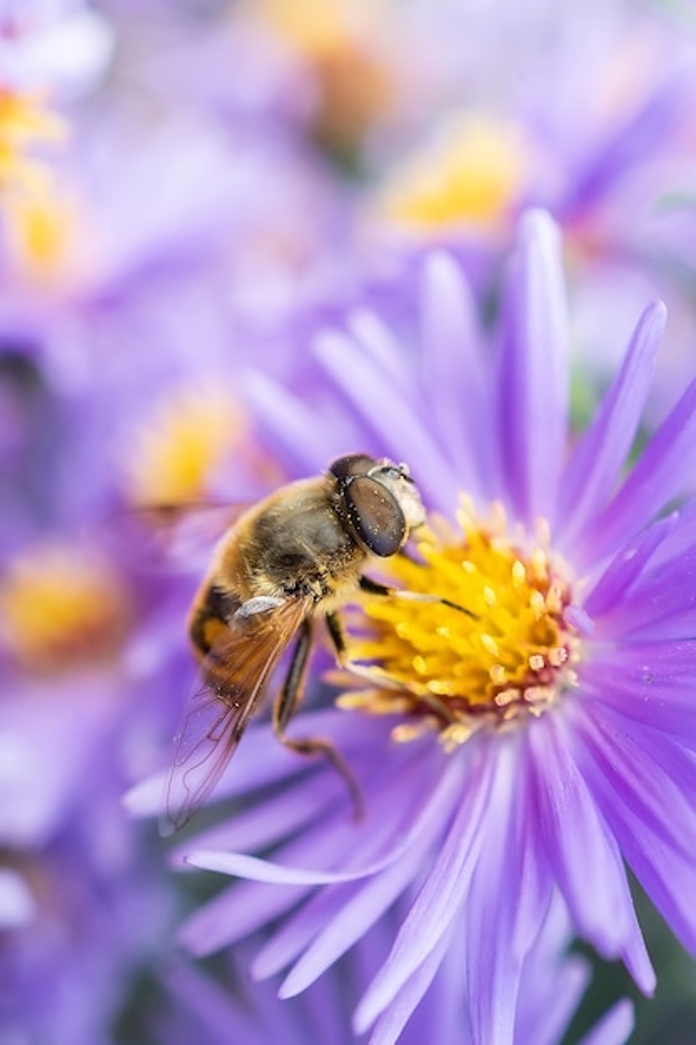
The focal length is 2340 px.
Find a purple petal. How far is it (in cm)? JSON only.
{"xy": [533, 371], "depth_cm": 8.7}
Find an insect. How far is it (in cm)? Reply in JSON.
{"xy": [281, 608], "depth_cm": 8.4}
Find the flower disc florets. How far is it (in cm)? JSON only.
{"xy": [469, 631], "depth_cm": 8.7}
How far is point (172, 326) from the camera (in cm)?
11.4
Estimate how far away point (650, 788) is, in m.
0.08
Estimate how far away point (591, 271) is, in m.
0.11
